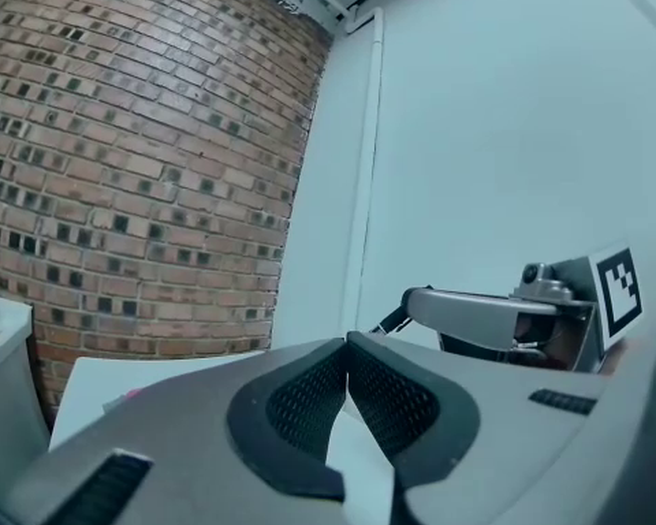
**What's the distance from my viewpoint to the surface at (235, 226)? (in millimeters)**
695 millimetres.

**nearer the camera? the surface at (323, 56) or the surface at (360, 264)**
The surface at (360, 264).

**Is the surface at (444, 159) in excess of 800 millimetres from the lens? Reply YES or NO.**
NO.

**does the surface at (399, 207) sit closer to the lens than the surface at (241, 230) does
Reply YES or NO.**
YES.

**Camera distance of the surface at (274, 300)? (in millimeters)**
825 millimetres.

